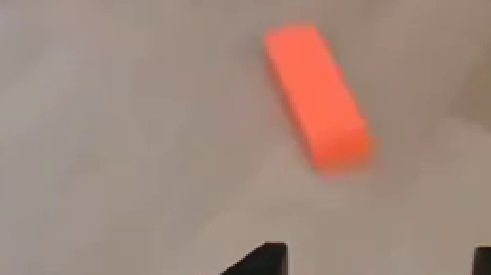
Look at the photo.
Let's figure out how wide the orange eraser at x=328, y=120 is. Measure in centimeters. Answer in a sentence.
Side to side, the width of the orange eraser at x=328, y=120 is about 2.2 cm.
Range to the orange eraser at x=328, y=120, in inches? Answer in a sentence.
Along the camera's viewing axis, the orange eraser at x=328, y=120 is 8.5 in out.
